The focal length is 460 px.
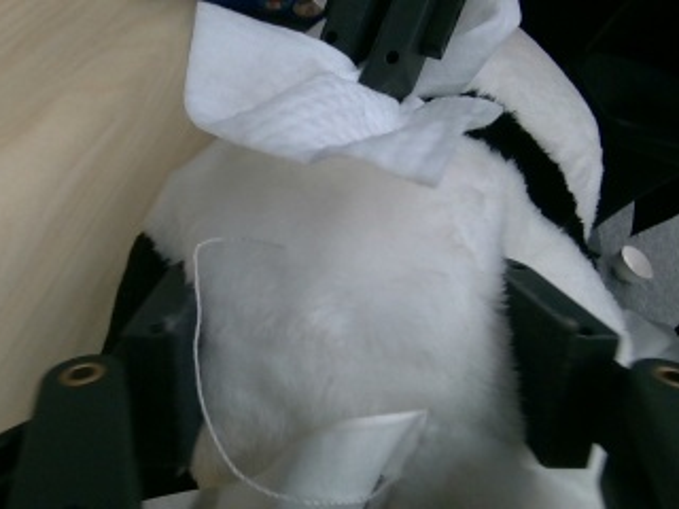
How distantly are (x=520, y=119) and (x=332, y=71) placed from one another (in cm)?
6.1

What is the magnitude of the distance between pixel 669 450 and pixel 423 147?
0.071m

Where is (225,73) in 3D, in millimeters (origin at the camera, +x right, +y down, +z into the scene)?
(-22, -35, 87)

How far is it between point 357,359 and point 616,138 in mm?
359

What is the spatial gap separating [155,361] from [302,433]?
0.026 m

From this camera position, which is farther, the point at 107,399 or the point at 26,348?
the point at 26,348

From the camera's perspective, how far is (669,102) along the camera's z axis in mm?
395

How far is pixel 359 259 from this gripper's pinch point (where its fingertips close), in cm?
2.0

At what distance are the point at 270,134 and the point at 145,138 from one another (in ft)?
0.505

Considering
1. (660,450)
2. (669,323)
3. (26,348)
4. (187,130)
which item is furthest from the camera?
(669,323)

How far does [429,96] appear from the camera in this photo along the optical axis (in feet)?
0.407

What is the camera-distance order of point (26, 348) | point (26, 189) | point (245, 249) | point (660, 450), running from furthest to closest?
point (26, 189)
point (26, 348)
point (245, 249)
point (660, 450)

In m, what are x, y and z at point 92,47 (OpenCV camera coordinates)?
(-0.129, -0.108, 0.230)

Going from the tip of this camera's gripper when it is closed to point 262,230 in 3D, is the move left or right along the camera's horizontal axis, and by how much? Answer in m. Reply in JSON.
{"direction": "left", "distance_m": 0.019}

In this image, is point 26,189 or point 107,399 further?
point 26,189

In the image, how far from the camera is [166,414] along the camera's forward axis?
0.237 ft

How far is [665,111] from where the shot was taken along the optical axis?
1.253 ft

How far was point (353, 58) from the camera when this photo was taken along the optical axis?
0.110m

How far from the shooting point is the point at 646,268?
143.5cm

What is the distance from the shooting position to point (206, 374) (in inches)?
3.16

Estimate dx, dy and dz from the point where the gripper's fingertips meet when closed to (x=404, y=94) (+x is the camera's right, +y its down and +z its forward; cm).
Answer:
(1.5, -4.8, 0.4)

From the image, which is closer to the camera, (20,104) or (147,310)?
(147,310)

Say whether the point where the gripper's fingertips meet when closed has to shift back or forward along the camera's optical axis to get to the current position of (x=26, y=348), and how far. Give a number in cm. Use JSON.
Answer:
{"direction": "forward", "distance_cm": 3.7}

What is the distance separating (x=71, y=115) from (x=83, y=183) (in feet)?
0.129

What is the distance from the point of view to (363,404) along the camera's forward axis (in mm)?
74

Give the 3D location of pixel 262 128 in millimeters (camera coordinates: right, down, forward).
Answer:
(-15, -24, 87)

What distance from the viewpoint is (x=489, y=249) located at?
8.9 cm
